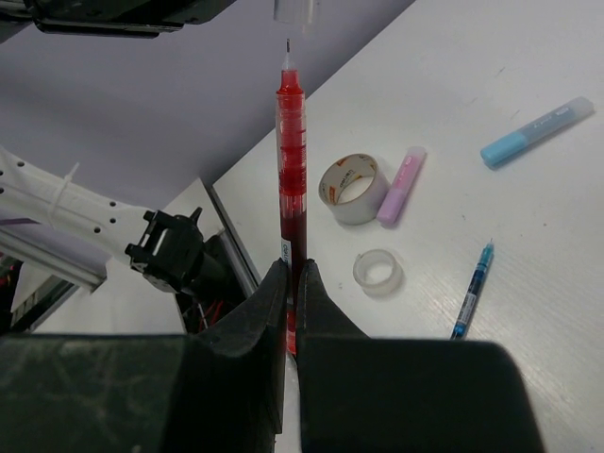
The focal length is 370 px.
estimated depth of the spot at (376, 111)	0.587 meters
dist the blue-capped stick seen at (538, 130) to the red pen seen at (291, 160)	0.385 meters
the red pen seen at (291, 160) z distance from camera	0.124 meters
range to the blue-capped stick seen at (538, 130)	0.400 meters
the spot at (402, 107) depth estimate	0.559 meters
